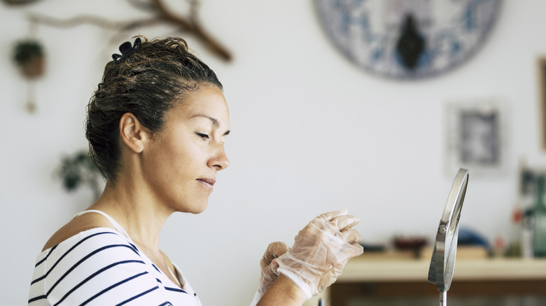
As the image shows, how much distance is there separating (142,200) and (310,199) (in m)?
1.54

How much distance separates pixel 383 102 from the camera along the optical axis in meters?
2.50

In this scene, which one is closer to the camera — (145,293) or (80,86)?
(145,293)

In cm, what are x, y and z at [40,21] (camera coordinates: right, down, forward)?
(-115, -65, 259)

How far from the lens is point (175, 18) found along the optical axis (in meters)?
2.54

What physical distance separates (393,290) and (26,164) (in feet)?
5.92

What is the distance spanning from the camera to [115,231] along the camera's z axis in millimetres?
864

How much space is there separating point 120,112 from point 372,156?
1682 mm

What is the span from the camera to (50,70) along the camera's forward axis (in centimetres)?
258

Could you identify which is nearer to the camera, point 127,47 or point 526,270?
point 127,47

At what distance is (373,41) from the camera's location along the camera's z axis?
8.20 ft

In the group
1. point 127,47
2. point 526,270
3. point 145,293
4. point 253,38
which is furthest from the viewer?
point 253,38

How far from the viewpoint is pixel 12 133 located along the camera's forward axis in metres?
2.55

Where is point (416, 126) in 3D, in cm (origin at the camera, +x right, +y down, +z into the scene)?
(68, -13, 249)

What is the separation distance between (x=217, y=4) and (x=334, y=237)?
189cm

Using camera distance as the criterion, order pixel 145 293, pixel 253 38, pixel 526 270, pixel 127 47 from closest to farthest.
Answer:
pixel 145 293
pixel 127 47
pixel 526 270
pixel 253 38

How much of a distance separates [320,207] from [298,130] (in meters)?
0.38

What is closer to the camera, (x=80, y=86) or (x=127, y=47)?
(x=127, y=47)

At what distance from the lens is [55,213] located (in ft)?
8.29

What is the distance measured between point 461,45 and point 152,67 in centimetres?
187

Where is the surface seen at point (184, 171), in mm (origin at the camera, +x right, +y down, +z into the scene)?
(-168, 35, 996)

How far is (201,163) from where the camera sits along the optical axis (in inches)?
39.7

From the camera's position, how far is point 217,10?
2572 millimetres
